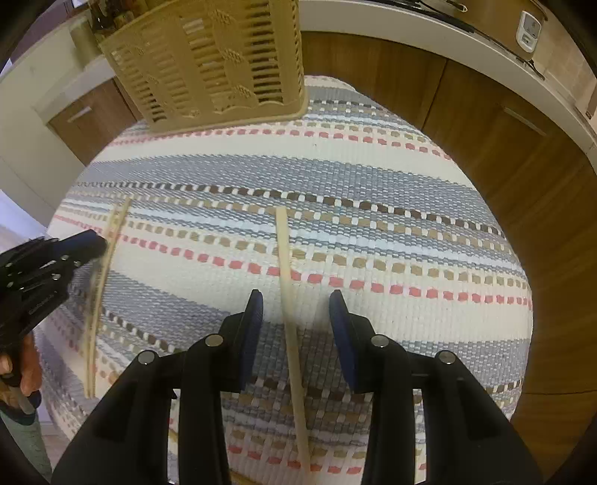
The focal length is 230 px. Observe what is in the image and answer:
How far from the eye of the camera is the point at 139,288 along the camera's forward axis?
0.483 ft

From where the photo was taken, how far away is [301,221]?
0.512 feet

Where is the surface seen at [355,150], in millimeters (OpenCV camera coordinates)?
(48, -77, 177)

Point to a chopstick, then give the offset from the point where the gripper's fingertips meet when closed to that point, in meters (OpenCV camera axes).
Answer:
(286, 261), offset (-0.008, -0.025, 0.016)

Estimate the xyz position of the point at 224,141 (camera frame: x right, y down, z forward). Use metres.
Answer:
(-0.069, -0.096, 0.196)

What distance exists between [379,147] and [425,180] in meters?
0.048

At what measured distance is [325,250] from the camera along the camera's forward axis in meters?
0.146

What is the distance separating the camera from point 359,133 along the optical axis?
185 millimetres

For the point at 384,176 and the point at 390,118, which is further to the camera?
the point at 390,118

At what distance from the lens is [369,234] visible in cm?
14.8

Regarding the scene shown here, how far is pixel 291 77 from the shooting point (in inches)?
6.20

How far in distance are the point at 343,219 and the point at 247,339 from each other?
0.332 feet

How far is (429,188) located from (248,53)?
7.09 inches

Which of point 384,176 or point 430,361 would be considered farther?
point 384,176

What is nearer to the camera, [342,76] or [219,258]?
[219,258]

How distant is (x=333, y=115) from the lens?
0.197 m

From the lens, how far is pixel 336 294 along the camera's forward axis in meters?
0.116

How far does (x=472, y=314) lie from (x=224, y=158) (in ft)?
0.765
